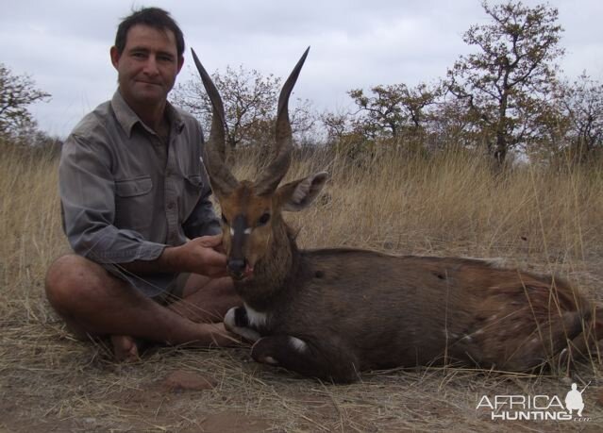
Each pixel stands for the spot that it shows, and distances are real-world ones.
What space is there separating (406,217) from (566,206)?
1.75 meters

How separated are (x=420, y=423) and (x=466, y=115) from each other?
1196 cm

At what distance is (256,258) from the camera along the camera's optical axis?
3.61 m

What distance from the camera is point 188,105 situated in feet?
46.8

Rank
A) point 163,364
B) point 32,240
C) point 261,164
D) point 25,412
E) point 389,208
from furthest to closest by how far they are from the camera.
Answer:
point 261,164 → point 389,208 → point 32,240 → point 163,364 → point 25,412

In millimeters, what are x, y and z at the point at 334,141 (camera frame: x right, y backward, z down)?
(509, -9664, -1150)

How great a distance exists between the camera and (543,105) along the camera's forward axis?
1275 centimetres

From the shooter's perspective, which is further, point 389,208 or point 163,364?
point 389,208

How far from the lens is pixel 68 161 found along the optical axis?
12.6ft

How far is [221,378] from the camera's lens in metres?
3.63

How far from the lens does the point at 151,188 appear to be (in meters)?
4.16

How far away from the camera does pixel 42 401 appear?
334 cm

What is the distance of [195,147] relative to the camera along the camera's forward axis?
15.3 feet

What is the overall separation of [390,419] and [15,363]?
2295 millimetres

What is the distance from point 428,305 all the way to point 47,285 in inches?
90.8

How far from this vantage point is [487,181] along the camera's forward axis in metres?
7.88

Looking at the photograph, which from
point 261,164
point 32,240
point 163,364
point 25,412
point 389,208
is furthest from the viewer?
point 261,164

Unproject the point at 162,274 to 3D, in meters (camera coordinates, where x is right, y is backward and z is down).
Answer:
(-0.92, -4.17, 0.39)

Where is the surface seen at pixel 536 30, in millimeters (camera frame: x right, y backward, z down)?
(5725, -15266, -4530)

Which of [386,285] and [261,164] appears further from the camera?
[261,164]

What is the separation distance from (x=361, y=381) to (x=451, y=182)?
4.44 metres

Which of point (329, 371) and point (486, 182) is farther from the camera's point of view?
point (486, 182)

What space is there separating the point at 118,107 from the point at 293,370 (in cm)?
206
